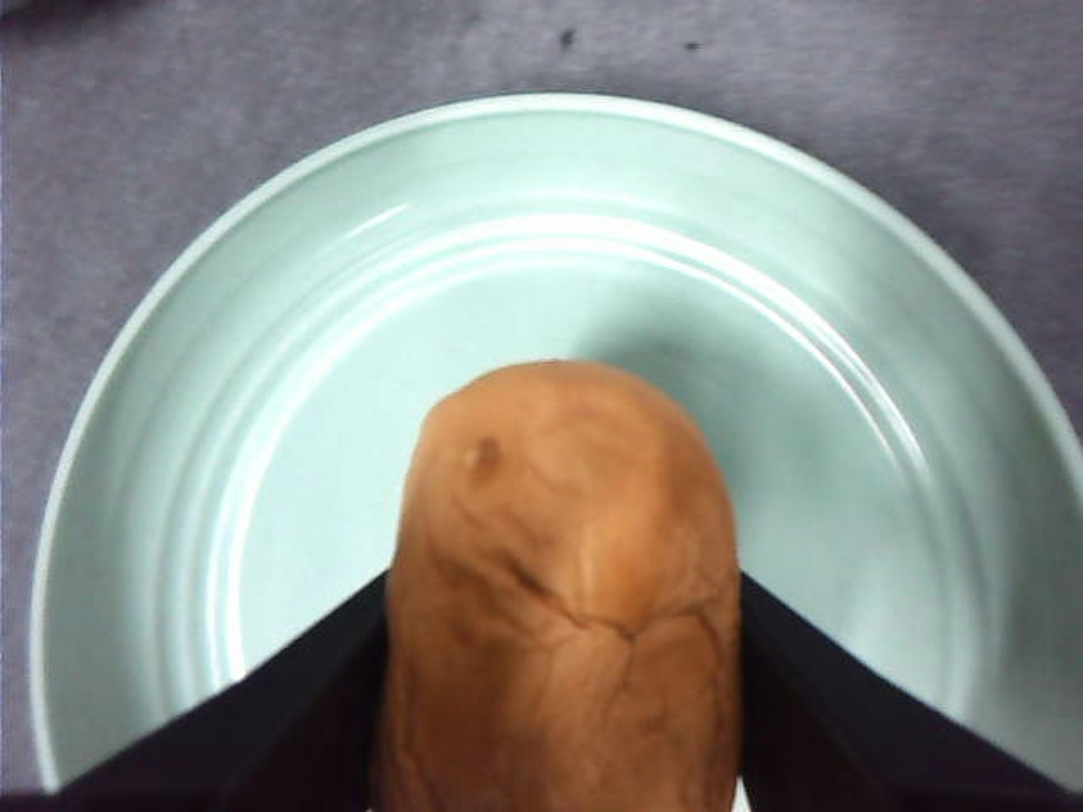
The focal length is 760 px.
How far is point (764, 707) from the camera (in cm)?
9.3
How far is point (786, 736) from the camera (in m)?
0.09
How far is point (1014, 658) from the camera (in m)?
0.13
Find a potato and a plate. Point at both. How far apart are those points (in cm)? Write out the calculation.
Potato: pixel (566, 635), depth ≈ 9.1 cm
Plate: pixel (897, 447), depth ≈ 14.3 cm
Difference in the image plane ≈ 6.5 cm
Depth difference = 14.3 − 9.1 = 5.2 cm
Total distance = √(difference in the image plane² + depth difference²) = √(6.5² + 5.2²) = 8.3 cm
